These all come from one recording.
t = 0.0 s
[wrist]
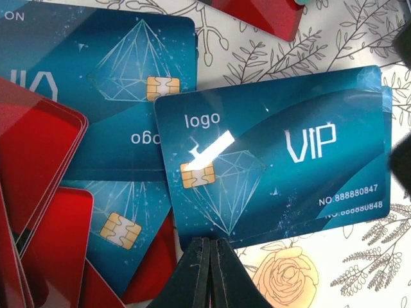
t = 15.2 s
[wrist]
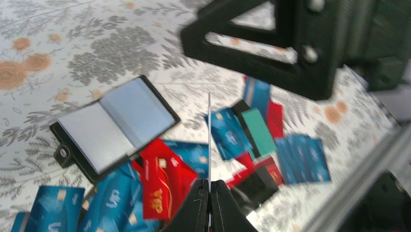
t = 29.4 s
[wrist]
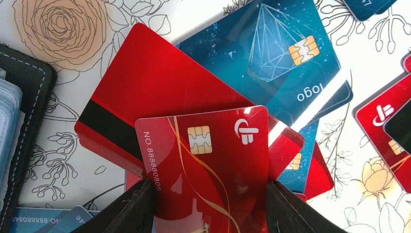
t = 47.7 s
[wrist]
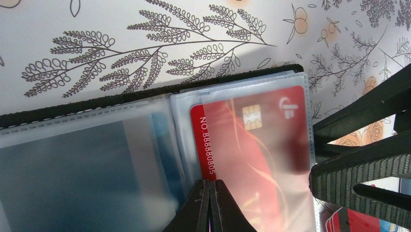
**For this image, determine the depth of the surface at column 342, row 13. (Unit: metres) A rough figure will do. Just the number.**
0.14

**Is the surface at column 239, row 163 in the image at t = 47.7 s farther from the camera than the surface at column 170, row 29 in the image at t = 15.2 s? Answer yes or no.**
No.

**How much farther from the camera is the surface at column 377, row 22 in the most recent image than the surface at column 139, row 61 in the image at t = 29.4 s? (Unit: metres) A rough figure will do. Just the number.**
0.08

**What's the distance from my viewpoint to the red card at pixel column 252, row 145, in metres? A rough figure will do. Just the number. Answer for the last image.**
0.10

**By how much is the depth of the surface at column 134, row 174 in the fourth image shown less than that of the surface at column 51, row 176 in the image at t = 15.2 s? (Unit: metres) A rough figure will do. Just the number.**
0.19

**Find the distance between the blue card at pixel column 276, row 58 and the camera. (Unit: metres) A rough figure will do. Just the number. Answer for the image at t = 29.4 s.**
0.09

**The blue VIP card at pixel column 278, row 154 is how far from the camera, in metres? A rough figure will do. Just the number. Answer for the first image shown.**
0.10

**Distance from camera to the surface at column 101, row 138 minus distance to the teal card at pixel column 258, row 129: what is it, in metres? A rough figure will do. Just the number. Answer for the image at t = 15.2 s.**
-0.09

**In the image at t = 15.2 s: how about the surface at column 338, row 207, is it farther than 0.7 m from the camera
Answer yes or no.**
No.

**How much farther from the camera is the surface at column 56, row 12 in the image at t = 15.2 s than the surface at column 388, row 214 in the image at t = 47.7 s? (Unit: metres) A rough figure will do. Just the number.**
0.27

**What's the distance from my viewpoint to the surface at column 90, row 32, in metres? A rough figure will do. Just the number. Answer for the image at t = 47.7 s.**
0.07

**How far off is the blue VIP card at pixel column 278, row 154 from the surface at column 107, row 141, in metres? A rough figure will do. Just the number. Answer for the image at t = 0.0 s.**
0.06

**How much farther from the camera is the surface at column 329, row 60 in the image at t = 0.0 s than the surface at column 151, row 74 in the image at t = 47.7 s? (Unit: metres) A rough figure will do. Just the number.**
0.03

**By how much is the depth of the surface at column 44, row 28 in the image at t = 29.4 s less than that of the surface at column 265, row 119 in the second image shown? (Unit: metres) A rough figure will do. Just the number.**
0.31

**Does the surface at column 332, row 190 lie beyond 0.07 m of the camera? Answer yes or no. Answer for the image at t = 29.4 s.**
Yes.

